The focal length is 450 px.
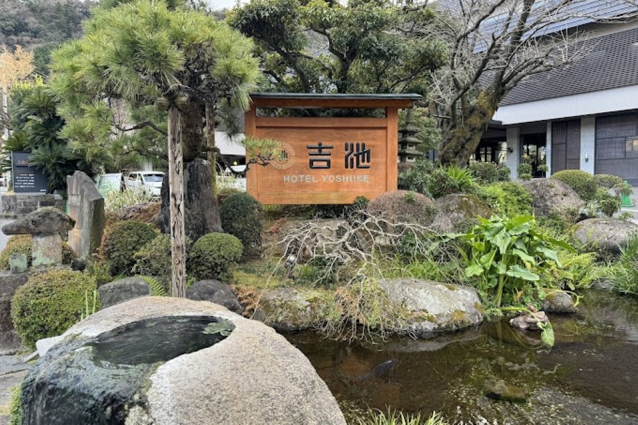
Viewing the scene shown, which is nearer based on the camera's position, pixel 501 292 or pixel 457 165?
pixel 501 292

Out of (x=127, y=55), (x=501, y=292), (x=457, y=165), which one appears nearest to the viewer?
(x=127, y=55)

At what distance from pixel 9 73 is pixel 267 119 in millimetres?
32821

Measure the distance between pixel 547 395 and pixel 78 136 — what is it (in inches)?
205

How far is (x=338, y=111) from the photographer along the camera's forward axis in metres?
8.82

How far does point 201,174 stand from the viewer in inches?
259

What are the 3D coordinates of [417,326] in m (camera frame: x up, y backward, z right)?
(-1.32, -5.15, 1.14)

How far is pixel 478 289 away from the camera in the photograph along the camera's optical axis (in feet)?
19.4

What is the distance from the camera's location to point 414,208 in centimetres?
668

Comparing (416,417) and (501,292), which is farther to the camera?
(501,292)

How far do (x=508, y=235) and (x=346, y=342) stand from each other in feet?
8.12

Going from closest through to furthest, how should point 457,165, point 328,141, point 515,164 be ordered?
point 328,141
point 457,165
point 515,164

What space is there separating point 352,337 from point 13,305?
3286 mm

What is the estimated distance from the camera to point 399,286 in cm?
546

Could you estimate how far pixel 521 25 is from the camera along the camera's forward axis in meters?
10.5

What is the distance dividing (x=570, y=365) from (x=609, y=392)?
0.54 meters

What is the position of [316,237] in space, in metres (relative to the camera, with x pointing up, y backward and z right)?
(-0.34, -6.02, -0.04)

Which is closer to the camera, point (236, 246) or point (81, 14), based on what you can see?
point (236, 246)

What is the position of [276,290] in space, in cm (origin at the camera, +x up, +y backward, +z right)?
(-97, -555, -53)

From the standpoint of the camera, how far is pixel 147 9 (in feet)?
13.5

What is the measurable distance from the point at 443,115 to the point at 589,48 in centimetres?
426

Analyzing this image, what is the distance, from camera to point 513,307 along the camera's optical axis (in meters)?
5.57

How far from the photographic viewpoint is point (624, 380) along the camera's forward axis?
3.98 metres
